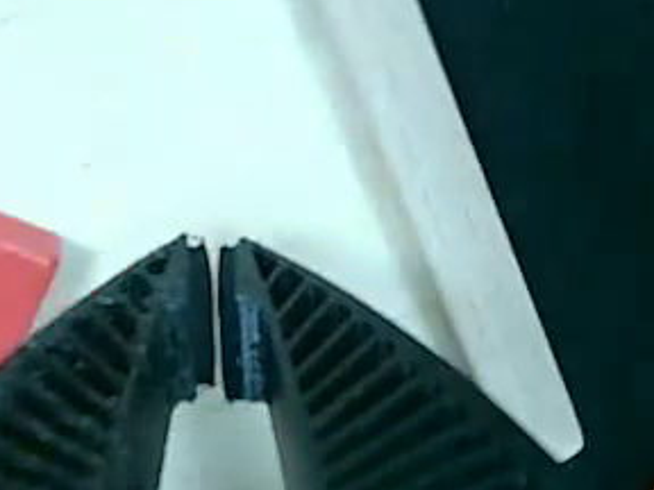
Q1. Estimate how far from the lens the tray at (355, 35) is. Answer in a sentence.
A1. Judging by eye, the tray at (355, 35) is 124 millimeters from the camera.

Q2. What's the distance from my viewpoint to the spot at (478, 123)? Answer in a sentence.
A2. Relative to the camera, the spot at (478, 123) sits at a depth of 137 millimeters.

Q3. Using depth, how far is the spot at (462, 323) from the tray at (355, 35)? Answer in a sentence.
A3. A string stretched from the spot at (462, 323) to the tray at (355, 35) would measure 43 millimeters.

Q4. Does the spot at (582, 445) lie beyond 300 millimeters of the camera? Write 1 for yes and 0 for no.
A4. 0

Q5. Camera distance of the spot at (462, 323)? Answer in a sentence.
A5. Seen from the camera, the spot at (462, 323) lies at a depth of 143 millimeters.

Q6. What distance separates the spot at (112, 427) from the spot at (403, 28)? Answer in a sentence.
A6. Taking depth into account, the spot at (112, 427) and the spot at (403, 28) are 58 millimeters apart.

